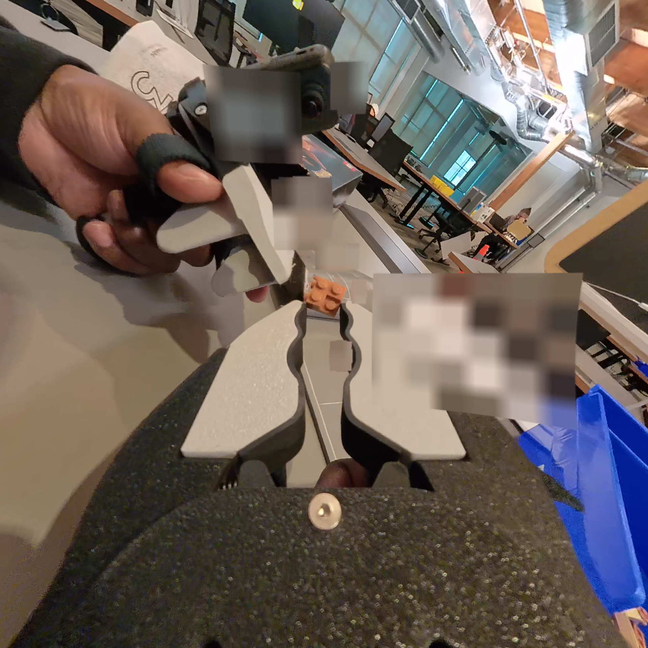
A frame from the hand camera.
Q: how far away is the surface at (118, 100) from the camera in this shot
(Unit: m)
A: It's 0.140 meters away.
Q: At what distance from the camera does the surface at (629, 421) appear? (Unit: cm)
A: The depth is 28.7 centimeters.
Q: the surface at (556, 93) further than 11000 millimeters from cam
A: Nope
